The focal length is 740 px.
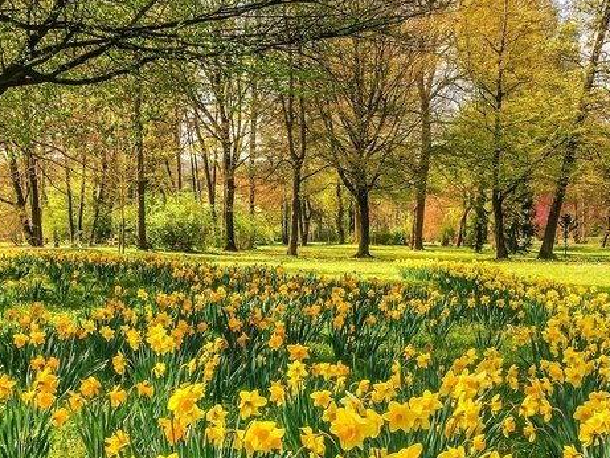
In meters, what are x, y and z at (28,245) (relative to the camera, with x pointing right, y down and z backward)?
(-9.51, 0.58, -24.90)

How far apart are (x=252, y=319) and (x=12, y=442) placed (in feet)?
8.25

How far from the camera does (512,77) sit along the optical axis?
26807mm

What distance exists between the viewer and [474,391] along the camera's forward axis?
289 cm

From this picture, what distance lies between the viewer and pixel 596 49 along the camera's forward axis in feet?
87.3

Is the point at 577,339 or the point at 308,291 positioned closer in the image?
the point at 577,339

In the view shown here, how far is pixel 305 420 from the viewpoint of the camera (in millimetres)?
2993

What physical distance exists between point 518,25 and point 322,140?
24.9 ft

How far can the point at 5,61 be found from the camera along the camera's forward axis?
963 centimetres

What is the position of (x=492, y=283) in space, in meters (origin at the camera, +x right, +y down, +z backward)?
(2.08, 0.65, -8.53)

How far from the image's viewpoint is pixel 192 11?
779 centimetres

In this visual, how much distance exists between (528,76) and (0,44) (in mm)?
20982

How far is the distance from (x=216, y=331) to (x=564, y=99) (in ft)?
73.8

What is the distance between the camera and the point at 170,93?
943 centimetres

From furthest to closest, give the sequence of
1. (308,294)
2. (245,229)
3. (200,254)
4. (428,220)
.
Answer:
1. (428,220)
2. (245,229)
3. (200,254)
4. (308,294)

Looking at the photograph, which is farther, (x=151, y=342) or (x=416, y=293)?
(x=416, y=293)

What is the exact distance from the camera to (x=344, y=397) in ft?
9.09

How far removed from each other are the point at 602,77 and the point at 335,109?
8797 millimetres

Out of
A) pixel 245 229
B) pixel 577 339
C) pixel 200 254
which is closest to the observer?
pixel 577 339

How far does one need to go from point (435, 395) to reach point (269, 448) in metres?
1.15

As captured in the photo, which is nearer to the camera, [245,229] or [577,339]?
[577,339]

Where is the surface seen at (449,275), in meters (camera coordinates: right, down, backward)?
(1.82, 0.64, -9.69)

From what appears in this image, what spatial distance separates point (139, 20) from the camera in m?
7.90
